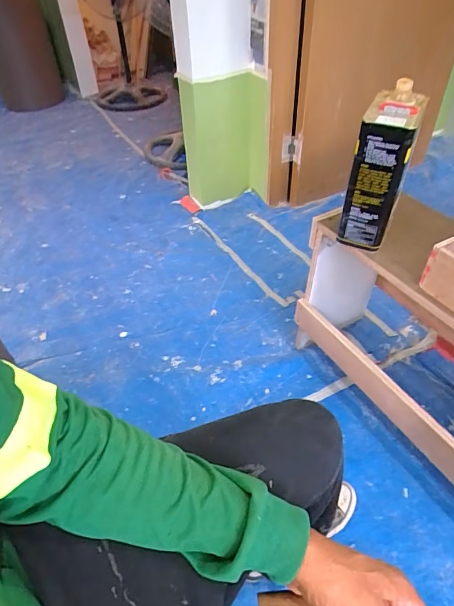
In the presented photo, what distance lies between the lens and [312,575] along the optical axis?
1.117ft

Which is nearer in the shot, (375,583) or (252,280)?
(375,583)

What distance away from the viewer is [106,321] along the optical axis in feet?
4.282

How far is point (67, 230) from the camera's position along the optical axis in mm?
1681

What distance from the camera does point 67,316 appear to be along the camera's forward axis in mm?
1334

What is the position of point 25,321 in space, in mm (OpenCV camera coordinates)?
(-670, 63, 1353)

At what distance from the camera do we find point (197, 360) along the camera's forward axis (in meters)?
1.167

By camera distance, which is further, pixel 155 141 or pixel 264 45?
pixel 155 141

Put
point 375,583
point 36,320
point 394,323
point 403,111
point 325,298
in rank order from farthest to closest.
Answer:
point 36,320
point 394,323
point 325,298
point 403,111
point 375,583

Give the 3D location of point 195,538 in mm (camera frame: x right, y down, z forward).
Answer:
(-28, 207, 359)

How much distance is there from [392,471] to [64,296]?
3.618ft

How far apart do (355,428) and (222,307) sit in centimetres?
53.9

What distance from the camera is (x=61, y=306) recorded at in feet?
4.449

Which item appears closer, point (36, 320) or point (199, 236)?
point (36, 320)

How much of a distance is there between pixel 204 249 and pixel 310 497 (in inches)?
44.82

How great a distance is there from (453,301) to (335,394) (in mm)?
478

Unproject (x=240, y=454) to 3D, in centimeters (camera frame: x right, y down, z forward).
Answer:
(1.4, 15.7, 42.2)

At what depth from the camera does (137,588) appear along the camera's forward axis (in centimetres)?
36.2

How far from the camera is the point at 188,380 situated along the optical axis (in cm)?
111.6

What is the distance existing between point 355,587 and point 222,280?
110.1 cm

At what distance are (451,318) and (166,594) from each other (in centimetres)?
56.6

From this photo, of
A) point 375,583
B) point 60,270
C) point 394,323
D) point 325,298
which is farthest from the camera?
point 60,270

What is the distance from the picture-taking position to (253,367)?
113.2 centimetres
